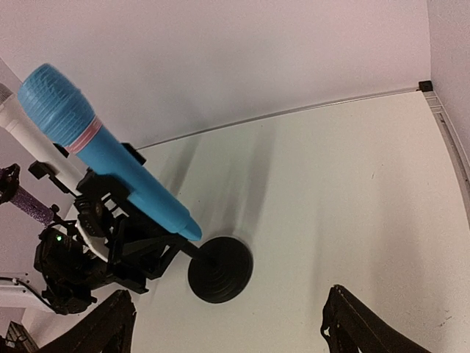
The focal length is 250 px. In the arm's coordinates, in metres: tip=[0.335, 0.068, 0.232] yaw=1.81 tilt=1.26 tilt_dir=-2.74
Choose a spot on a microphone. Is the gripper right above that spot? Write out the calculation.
Microphone: at (110, 159)
Where the gripper would land: (321, 339)
Offset right in the image: about -0.094 m
Offset up in the image: about 0.114 m
Image right, in the arm's axes = (cos(yaw), sin(yaw)) = (cos(1.81), sin(1.81)) = (-0.237, 0.972)
Image up, in the arm's axes = (-sin(yaw), cos(yaw)) = (-0.972, -0.237)
Move = offset right * image right + offset up * image up = -0.094 * (-0.237, 0.972) + 0.114 * (-0.972, -0.237) = (-0.089, -0.118) m
New position = tip + move = (0.335, 0.068) + (-0.089, -0.118) = (0.246, -0.050) m
Length of the move = sqrt((-0.089)^2 + (-0.118)^2) = 0.148 m
Lined up (within 0.02 m)? 0.148 >= 0.02, so no
